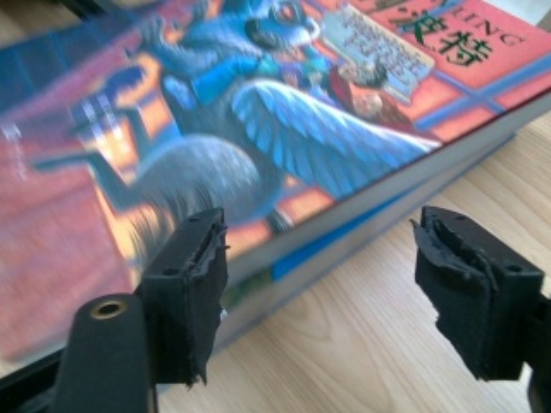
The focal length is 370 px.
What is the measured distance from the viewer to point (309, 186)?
0.13 meters

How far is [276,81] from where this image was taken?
0.555 ft

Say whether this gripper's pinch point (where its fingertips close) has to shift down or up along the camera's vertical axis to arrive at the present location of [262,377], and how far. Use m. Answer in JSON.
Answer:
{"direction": "down", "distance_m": 0.060}

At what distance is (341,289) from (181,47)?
0.14m

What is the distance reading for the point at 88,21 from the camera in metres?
0.20

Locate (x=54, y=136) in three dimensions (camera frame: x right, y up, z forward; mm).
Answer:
(-89, 28, 154)

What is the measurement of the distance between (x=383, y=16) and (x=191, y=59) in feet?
0.33

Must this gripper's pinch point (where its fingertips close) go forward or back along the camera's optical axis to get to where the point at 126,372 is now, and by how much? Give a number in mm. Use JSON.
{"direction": "back", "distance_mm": 58}

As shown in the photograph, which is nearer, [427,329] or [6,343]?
[6,343]

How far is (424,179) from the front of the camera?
16.3 centimetres

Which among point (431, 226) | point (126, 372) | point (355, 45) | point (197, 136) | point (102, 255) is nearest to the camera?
point (126, 372)

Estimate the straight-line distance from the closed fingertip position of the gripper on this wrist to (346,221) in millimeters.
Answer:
37

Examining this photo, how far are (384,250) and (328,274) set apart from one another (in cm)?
3.1

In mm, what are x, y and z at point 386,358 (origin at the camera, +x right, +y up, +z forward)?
(46, -63, 152)

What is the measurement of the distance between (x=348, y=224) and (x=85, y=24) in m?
0.17

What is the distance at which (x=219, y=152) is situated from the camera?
14.7 centimetres

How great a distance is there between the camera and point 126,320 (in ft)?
0.21

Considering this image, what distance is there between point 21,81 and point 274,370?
0.558 feet

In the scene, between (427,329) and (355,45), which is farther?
(355,45)

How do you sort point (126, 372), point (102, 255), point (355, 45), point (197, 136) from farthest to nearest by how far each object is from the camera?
point (355, 45) → point (197, 136) → point (102, 255) → point (126, 372)

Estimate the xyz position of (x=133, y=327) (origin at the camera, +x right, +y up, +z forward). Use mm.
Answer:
(-23, -20, 63)

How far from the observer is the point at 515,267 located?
69 millimetres

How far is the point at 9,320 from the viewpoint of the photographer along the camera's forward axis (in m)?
0.11

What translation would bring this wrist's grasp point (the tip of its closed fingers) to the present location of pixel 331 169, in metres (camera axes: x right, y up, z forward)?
(0.008, 0.022, 0.026)

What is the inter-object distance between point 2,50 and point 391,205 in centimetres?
20.0

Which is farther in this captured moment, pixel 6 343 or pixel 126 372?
pixel 6 343

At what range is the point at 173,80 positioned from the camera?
17.2 centimetres
